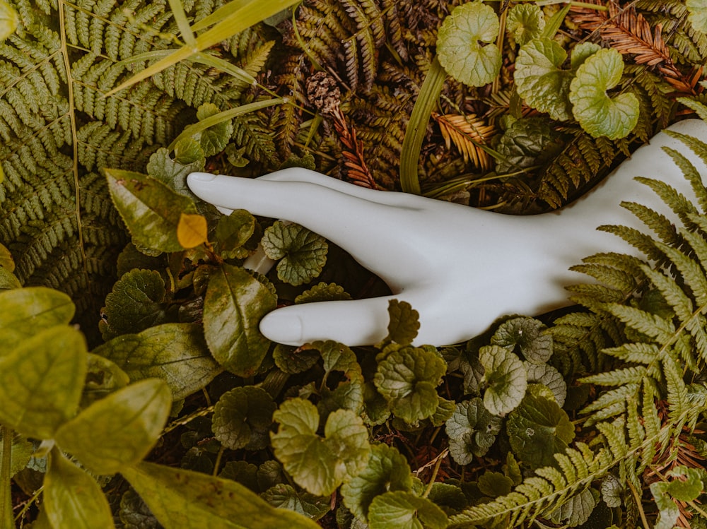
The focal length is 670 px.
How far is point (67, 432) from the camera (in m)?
0.199
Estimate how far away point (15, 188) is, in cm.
28.3
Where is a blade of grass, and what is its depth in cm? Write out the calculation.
Location: (420, 128)
Edge pixels: (403, 190), (435, 57)
Size in the image = sqrt((435 - 403)^2 + (190 - 57)^2) = 137 px
Actual size ≈ 5.9 cm
Depth = focal length * actual size / size in the image = 670 * 5.9 / 137 = 28.9 cm
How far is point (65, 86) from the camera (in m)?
0.283
